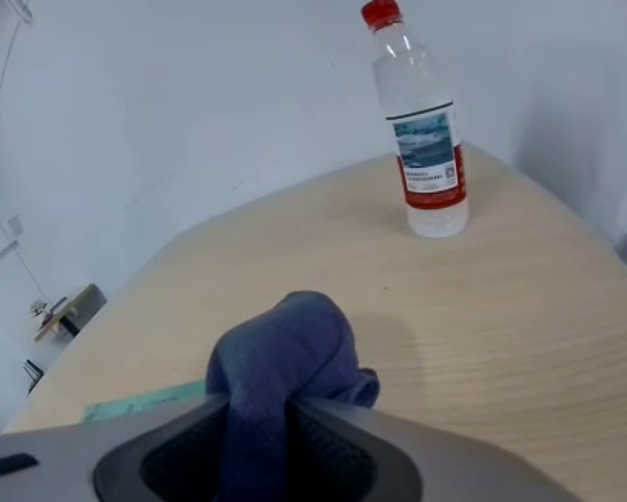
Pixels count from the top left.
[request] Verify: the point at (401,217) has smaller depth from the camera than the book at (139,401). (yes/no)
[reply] No
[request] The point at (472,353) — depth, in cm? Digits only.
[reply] 13.8
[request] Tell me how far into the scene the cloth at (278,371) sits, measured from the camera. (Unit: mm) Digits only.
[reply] 97
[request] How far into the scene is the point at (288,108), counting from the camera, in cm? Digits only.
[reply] 58.2
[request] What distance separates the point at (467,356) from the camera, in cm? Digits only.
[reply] 13.7
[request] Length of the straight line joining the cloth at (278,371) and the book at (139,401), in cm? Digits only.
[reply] 16.1
